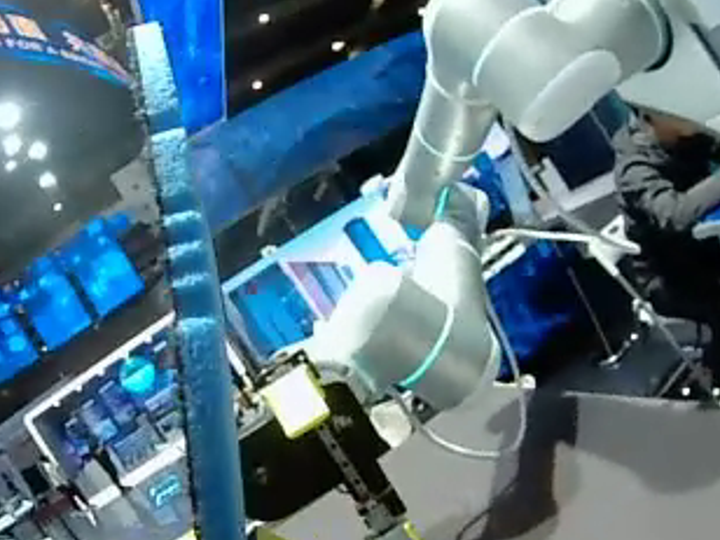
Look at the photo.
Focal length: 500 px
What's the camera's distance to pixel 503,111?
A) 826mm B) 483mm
B) 483mm

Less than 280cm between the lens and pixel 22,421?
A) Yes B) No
B) No

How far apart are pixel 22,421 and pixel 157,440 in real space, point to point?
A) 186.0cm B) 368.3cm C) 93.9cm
A) 186.0cm

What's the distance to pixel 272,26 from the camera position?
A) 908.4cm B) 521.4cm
B) 521.4cm

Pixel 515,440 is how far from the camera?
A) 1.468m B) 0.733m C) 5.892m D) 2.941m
B) 0.733m

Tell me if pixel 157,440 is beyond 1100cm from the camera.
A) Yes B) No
B) No

